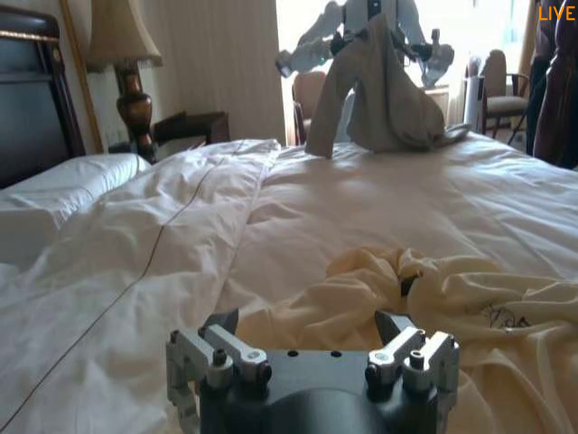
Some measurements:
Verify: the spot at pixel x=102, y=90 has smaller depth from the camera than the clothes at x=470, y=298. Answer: No
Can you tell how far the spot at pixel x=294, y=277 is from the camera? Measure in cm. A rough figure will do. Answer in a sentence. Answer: The estimated depth of the spot at pixel x=294, y=277 from the camera is 62 centimeters.
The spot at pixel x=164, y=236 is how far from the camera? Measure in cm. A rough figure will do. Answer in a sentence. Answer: Measured from the camera, the spot at pixel x=164, y=236 is 67 centimeters away.
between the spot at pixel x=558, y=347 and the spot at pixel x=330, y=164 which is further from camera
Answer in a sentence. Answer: Between the spot at pixel x=330, y=164 and the spot at pixel x=558, y=347, the one that lies farther from the camera is the spot at pixel x=330, y=164.
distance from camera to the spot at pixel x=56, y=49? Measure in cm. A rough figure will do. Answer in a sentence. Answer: Seen from the camera, the spot at pixel x=56, y=49 lies at a depth of 150 centimeters.
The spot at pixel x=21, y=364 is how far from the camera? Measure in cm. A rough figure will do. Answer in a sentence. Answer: Relative to the camera, the spot at pixel x=21, y=364 sits at a depth of 41 centimeters.
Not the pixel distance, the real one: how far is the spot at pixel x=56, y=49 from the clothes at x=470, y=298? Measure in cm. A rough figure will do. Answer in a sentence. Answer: The distance from the spot at pixel x=56, y=49 to the clothes at x=470, y=298 is 198 centimeters.
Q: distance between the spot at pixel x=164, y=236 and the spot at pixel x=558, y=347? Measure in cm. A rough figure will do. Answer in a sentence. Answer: The actual distance between the spot at pixel x=164, y=236 and the spot at pixel x=558, y=347 is close to 71 centimeters.
